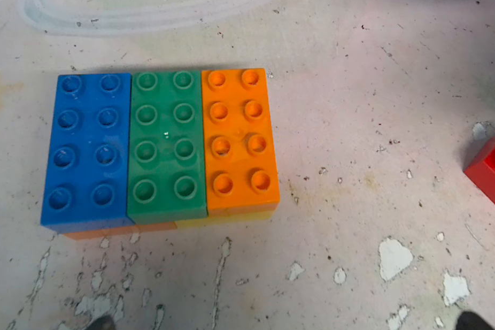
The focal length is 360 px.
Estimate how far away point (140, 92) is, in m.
0.168
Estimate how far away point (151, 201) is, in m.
0.149
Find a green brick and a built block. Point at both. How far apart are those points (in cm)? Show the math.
Green brick: at (167, 124), depth ≈ 16.4 cm
Built block: at (241, 175), depth ≈ 16.0 cm
Difference across the image ≈ 4.0 cm
Depth difference = 16.4 − 16.0 = 0.4 cm
Distance = √(difference across the image² + depth difference²) = √(4.0² + 0.4²) = 4.0 cm
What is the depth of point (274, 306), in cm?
17.6
